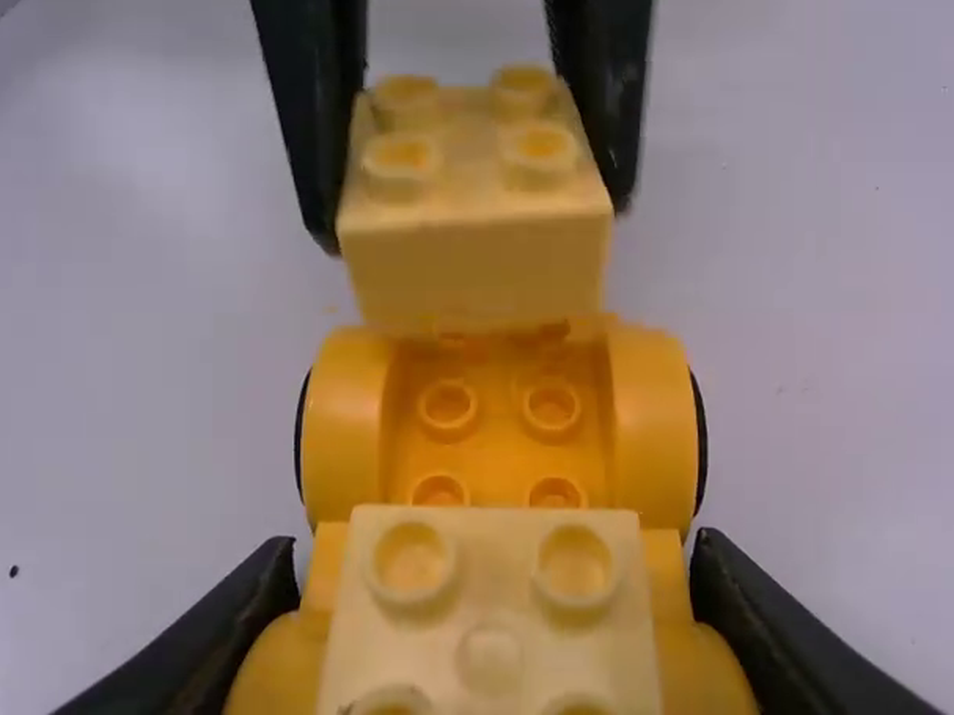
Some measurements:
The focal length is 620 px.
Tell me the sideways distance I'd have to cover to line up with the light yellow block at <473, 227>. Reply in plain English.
That's 0.003 m left.
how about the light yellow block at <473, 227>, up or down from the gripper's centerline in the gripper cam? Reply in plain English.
Up, in its own frame.
